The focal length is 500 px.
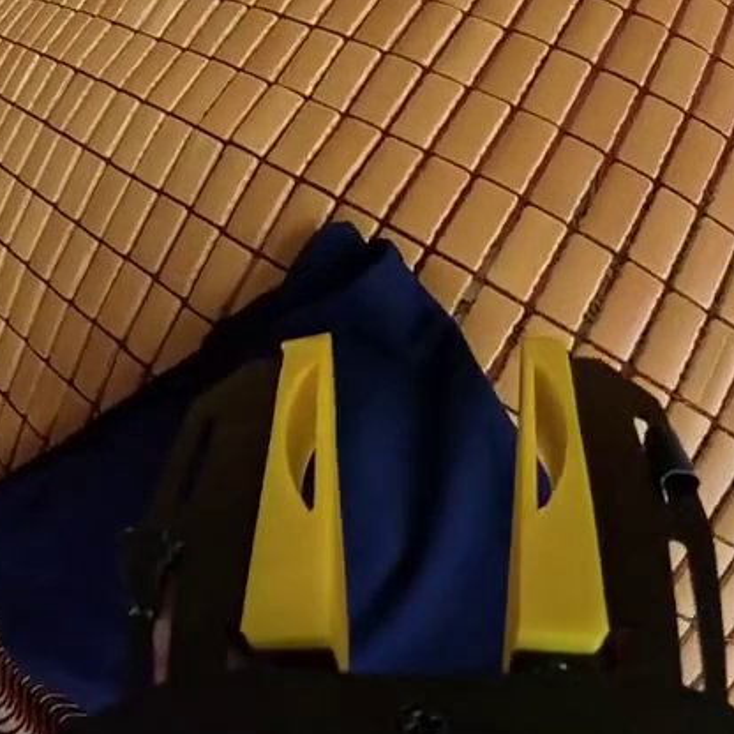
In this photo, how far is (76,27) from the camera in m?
0.253

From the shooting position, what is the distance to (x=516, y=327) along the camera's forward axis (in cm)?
19.3

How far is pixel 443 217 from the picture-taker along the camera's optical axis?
0.656ft

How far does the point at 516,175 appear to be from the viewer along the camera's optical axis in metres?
0.192

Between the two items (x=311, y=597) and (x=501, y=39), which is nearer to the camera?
(x=311, y=597)

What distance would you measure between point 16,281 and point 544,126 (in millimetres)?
300

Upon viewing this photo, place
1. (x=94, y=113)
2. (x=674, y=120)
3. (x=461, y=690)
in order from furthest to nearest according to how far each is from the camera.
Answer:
1. (x=94, y=113)
2. (x=674, y=120)
3. (x=461, y=690)

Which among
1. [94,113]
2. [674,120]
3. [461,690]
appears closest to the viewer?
[461,690]

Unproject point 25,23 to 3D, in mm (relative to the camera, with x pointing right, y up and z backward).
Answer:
(-260, 242, -266)

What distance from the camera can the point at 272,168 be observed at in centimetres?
21.8

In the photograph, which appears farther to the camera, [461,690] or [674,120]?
[674,120]

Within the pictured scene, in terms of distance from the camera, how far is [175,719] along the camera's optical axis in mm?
47

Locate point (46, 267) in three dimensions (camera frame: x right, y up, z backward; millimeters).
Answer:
(-184, 54, -252)

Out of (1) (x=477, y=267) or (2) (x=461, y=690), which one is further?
(1) (x=477, y=267)

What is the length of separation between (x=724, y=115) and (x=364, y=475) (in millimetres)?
226

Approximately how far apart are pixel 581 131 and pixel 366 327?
4.93 inches

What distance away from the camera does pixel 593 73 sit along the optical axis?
7.22 inches

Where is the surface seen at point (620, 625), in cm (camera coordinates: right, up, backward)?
(3.3, -3.6, -5.7)

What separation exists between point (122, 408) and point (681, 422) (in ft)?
0.847

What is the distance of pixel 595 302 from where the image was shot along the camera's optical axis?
0.185 meters

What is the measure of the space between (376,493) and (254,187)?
14.6 centimetres

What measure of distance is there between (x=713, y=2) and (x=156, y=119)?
295 millimetres

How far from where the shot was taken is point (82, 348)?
245 mm
